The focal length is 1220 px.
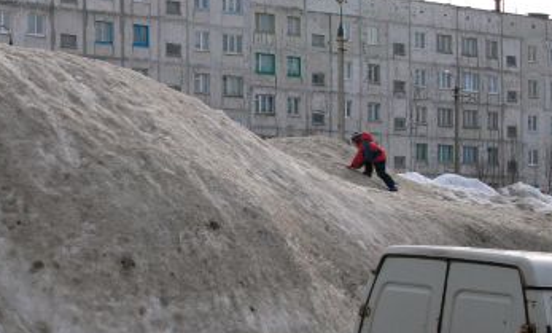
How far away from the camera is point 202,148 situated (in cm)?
1674

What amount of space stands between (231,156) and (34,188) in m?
4.68

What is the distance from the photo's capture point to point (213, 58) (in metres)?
70.5

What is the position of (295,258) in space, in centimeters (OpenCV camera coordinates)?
(23, 114, 1523)

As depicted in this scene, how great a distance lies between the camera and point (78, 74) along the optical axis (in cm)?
1680

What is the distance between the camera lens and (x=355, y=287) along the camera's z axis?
16.4 meters

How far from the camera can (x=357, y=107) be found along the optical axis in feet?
261

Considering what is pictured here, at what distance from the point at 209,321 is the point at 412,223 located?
7.74 metres

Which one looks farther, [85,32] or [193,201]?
[85,32]

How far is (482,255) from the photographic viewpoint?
1084 centimetres

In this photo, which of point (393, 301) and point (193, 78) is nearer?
point (393, 301)

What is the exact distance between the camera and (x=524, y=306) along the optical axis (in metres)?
10.5

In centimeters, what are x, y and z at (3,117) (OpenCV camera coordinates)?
(-319, -59, 1416)

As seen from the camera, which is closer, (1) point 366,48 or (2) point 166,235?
(2) point 166,235

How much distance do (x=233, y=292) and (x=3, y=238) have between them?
2.69 meters

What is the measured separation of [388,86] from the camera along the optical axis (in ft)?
267

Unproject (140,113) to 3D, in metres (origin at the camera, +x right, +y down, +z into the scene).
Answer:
(-1.83, -0.72, 16.56)

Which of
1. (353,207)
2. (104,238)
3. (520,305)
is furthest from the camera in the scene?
(353,207)

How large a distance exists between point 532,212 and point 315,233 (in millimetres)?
9605

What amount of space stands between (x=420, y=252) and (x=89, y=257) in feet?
12.4

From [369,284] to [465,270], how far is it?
1043 mm

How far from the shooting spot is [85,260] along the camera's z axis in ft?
42.7

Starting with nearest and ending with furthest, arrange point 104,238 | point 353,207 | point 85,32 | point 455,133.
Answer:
point 104,238, point 353,207, point 85,32, point 455,133
